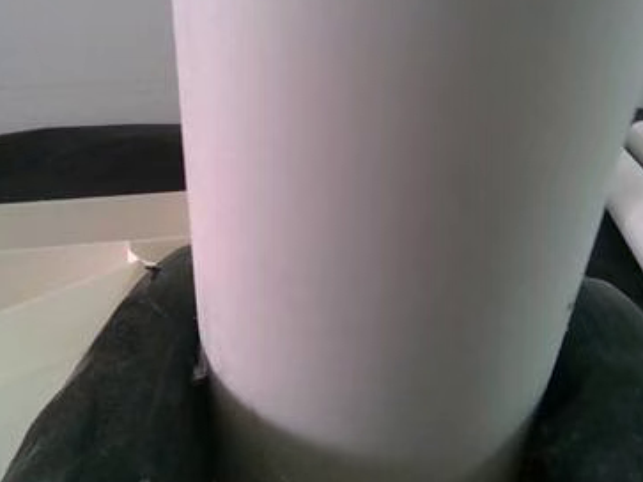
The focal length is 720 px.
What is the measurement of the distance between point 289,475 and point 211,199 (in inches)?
1.05

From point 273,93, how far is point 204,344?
0.027 m

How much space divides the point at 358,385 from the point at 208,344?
0.016 m

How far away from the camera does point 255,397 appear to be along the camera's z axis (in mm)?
64

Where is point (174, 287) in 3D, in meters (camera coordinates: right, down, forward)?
(-0.016, 0.005, 0.075)

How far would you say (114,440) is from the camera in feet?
0.192

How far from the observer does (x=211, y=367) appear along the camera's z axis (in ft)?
0.220

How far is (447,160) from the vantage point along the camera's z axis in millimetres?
51

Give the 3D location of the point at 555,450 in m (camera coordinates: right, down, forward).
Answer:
(0.020, 0.018, 0.063)

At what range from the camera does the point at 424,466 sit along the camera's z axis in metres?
0.063

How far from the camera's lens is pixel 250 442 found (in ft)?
0.221

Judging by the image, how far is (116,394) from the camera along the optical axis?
0.062m

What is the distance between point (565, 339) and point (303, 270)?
2.9 centimetres

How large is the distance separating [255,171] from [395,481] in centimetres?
3.0

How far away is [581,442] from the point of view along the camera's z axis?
61mm

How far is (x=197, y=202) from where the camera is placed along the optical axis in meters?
0.062

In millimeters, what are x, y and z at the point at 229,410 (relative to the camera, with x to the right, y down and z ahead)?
(-9, 16, 68)
